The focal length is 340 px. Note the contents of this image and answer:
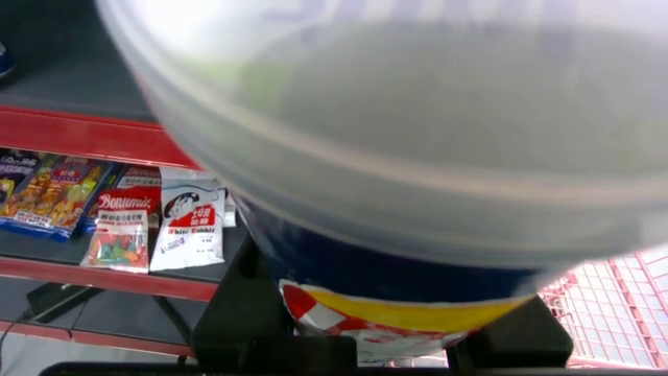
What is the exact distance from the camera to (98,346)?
0.978m

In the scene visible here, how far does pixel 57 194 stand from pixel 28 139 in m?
0.473

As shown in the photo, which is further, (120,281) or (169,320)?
(169,320)

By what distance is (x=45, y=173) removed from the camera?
0.715 metres

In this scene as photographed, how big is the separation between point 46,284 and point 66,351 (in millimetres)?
198

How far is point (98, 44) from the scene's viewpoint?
365mm

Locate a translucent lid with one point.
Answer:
(397, 157)

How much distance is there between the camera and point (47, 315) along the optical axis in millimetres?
939

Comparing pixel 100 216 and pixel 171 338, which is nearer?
pixel 100 216

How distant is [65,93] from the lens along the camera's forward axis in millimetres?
310

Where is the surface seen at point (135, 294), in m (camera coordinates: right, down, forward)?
(-0.570, 0.309, 0.996)

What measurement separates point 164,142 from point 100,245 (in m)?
0.478

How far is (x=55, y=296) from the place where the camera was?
0.951 metres

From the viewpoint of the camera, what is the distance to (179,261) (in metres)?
0.641

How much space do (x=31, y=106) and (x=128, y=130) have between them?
89 mm

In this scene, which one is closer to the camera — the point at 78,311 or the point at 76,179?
the point at 76,179

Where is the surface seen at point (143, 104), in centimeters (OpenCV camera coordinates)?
(-16.7, -7.4, 30.5)

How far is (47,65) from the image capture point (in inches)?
13.25
